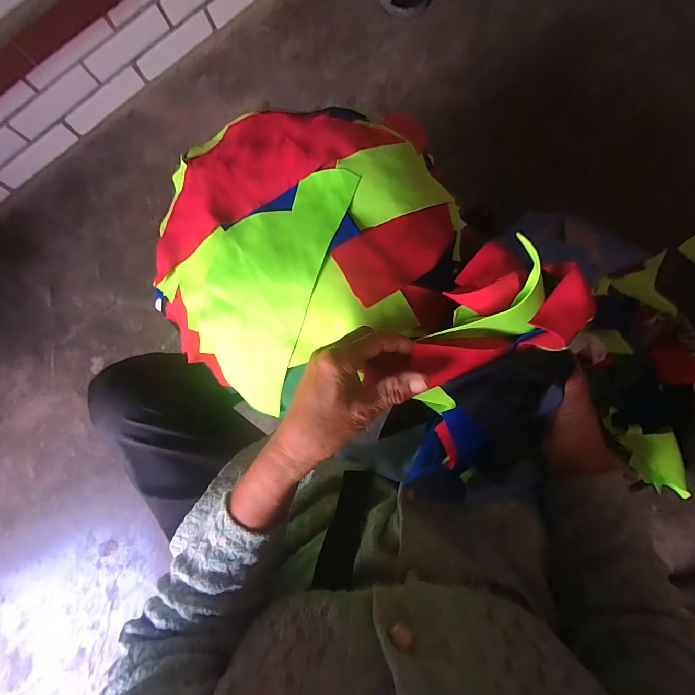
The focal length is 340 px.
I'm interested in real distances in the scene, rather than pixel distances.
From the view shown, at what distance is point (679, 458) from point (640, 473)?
7.2 centimetres

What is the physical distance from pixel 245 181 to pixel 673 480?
90.9cm

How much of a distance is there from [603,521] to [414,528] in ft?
0.586

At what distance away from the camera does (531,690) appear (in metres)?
0.187

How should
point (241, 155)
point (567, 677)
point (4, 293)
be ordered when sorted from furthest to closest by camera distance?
1. point (4, 293)
2. point (241, 155)
3. point (567, 677)

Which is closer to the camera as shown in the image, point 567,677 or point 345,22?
point 567,677

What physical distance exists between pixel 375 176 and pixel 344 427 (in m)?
0.262

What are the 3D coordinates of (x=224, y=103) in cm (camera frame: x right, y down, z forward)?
(-32.6, -65.1, 91.9)

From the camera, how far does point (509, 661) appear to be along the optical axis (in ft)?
0.653

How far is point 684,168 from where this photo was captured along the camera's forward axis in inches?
30.62

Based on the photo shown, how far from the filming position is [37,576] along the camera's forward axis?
802 millimetres

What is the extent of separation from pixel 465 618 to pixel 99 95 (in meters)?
1.254

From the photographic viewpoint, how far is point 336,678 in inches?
7.64

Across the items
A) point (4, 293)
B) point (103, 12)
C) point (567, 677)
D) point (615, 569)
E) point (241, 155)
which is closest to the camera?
point (567, 677)

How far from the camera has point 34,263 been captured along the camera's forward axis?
883mm

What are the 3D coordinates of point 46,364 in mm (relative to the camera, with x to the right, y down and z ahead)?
(-746, 42, 855)

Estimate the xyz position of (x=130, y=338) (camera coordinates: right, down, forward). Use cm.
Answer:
(-54.7, -2.3, 86.8)

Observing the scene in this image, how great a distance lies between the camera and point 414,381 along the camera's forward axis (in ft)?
0.868

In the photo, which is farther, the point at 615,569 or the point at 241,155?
the point at 241,155

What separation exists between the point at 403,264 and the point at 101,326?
844mm

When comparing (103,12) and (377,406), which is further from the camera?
(103,12)

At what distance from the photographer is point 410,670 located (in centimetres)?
18.5

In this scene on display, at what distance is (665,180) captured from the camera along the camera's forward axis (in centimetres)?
78.0
